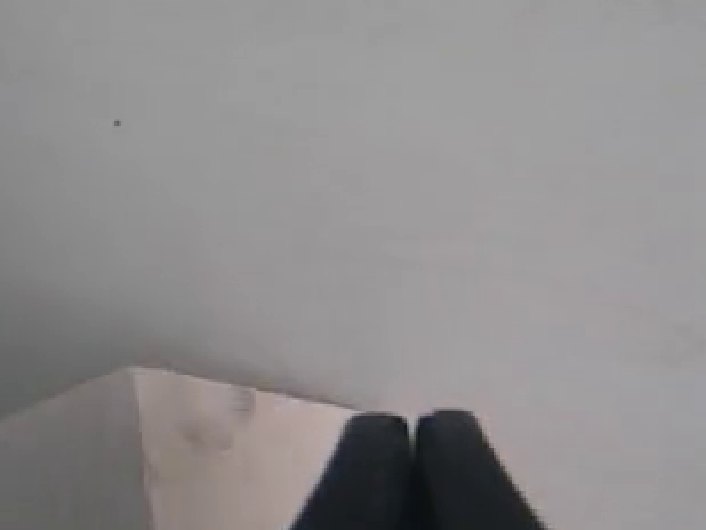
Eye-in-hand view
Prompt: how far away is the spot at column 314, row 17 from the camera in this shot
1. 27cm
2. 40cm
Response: 1. 27cm

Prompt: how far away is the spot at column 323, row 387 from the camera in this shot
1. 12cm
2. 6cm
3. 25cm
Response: 3. 25cm

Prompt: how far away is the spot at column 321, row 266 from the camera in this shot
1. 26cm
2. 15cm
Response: 1. 26cm

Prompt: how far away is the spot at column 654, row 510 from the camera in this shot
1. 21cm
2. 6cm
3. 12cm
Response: 1. 21cm

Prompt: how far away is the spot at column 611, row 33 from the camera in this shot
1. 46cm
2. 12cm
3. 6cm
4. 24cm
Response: 4. 24cm

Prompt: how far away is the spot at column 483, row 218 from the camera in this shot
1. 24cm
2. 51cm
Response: 1. 24cm

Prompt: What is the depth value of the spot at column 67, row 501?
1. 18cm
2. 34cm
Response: 1. 18cm

